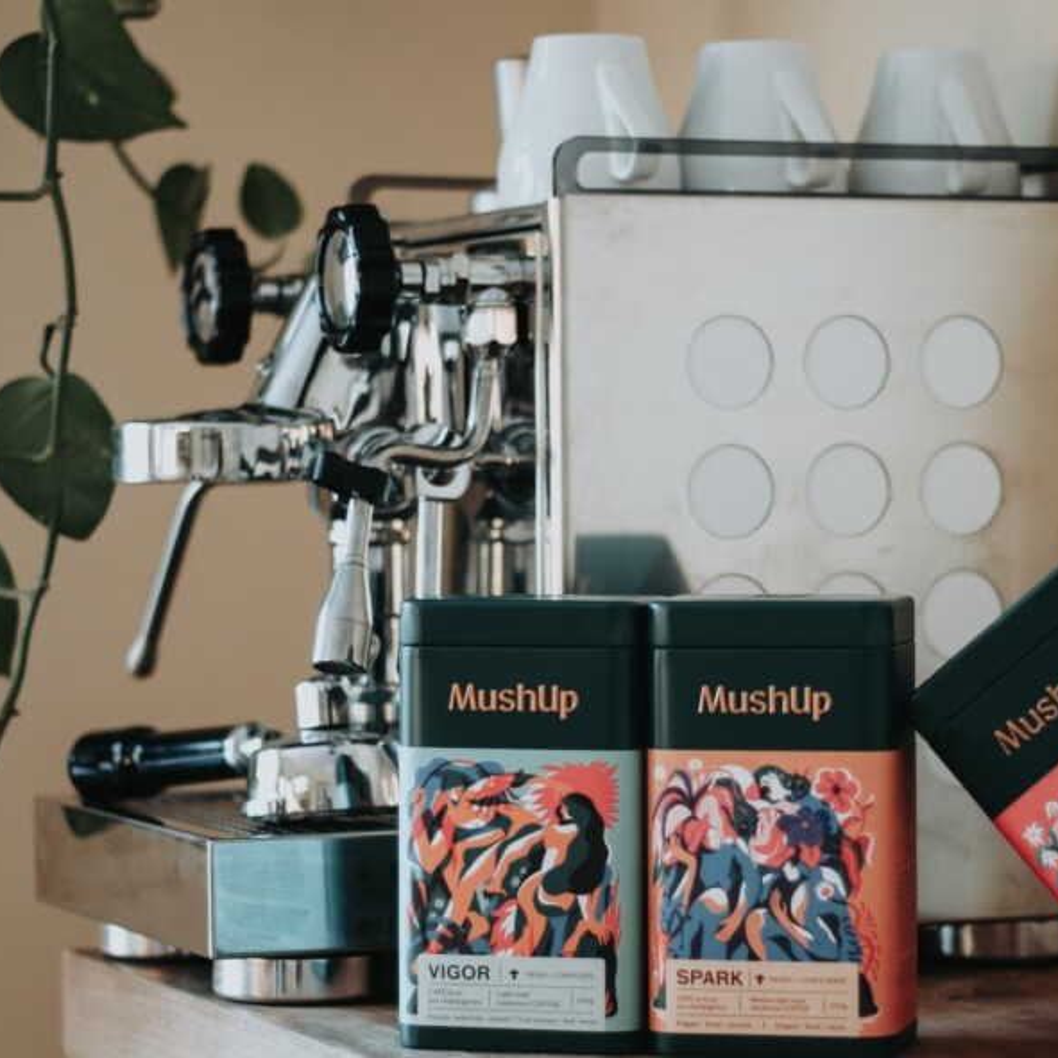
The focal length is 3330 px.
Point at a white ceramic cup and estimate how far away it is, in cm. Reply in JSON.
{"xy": [582, 108], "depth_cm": 136.4}
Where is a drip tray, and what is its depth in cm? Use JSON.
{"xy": [222, 876], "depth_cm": 124.9}
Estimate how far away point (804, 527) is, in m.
1.292
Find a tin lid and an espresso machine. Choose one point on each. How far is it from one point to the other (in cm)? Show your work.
Tin lid: at (783, 622), depth ≈ 111.9 cm
Espresso machine: at (618, 489), depth ≈ 127.6 cm
Offset in the image plane ≈ 7.0 cm
Depth offset = 127.6 - 111.9 = 15.7 cm
Distance = √(offset in the image plane² + depth offset²) = √(7.0² + 15.7²) = 17.2 cm
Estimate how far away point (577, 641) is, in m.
1.132
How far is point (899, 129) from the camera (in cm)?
135.9
